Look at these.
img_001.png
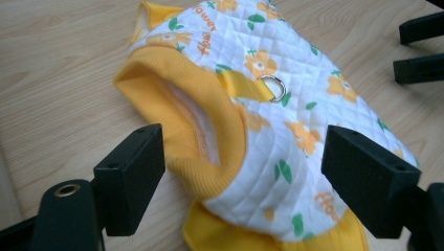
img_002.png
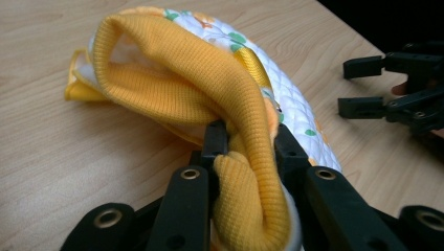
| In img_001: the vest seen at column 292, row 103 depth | 172 millimetres |
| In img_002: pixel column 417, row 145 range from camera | 258 millimetres |
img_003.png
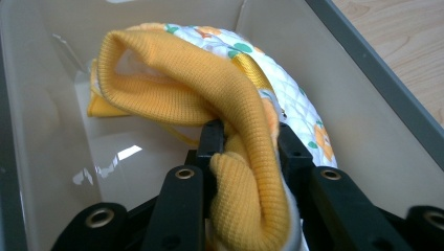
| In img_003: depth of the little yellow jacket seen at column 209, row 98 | 100 millimetres |
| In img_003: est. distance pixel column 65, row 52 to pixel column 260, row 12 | 169 millimetres |
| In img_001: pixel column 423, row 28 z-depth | 232 millimetres |
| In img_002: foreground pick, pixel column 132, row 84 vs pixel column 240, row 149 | Pixel column 240, row 149 |
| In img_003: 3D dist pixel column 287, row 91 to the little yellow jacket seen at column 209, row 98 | 69 millimetres |
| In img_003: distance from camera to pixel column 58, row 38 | 165 millimetres |
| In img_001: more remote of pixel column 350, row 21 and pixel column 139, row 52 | Pixel column 350, row 21 |
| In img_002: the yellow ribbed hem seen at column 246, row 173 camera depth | 76 millimetres |
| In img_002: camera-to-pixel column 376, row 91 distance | 291 millimetres |
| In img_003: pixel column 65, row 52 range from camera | 174 millimetres |
